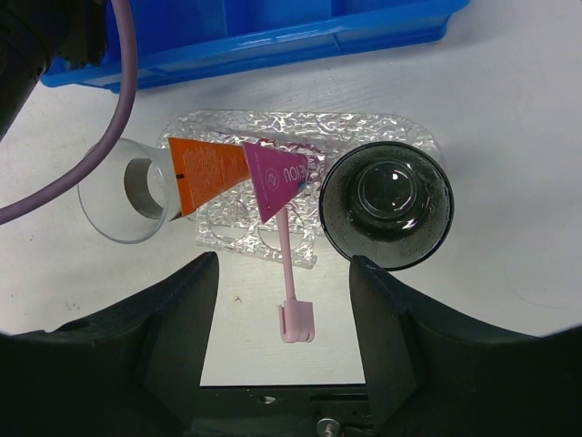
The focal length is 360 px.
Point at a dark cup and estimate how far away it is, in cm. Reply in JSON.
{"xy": [386, 205], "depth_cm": 30.0}
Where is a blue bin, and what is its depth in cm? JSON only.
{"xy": [332, 31], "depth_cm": 24.1}
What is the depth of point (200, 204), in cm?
22.8
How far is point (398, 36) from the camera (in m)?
0.289
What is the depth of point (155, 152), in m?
0.275
